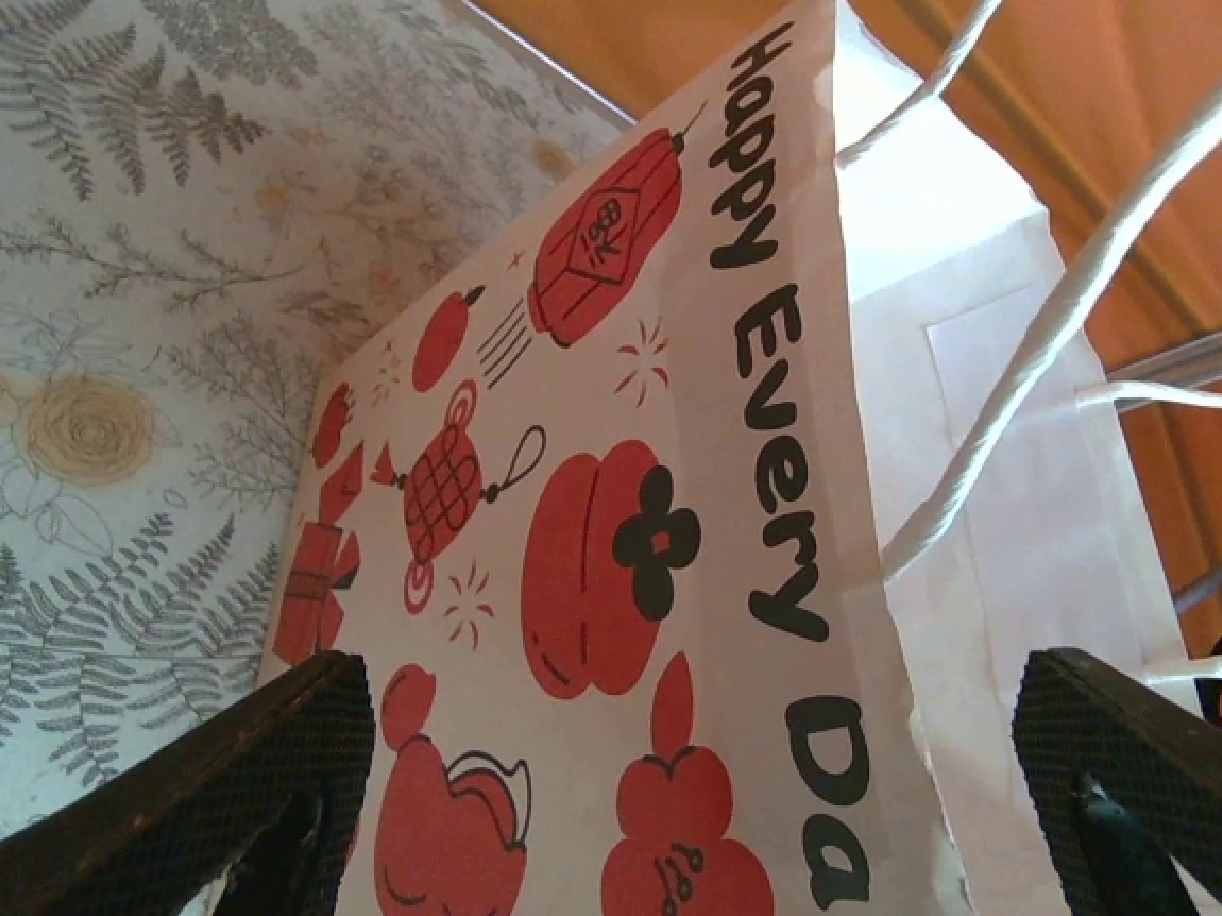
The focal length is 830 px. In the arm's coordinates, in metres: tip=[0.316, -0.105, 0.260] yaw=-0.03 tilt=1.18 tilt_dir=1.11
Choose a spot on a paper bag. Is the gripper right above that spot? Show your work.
Paper bag: pixel (591, 528)
Where the gripper would land: (109, 818)
Offset right in the image ~ 0.032 m
Offset up in the image ~ 0.047 m
Image right, in the arm's axes = (cos(yaw), sin(yaw)) = (cos(-0.03), sin(-0.03)) = (1.000, -0.030)
Image up, in the arm's axes = (-sin(yaw), cos(yaw)) = (0.030, 1.000)
Move = offset right * image right + offset up * image up = 0.032 * (1.000, -0.030) + 0.047 * (0.030, 1.000) = (0.033, 0.046) m
Target = tip + move = (0.316, -0.105) + (0.033, 0.046) = (0.349, -0.059) m
Distance to move = sqrt(0.033**2 + 0.046**2) = 0.057 m
Lined up (within 0.02 m)? 0.057 >= 0.02, so no
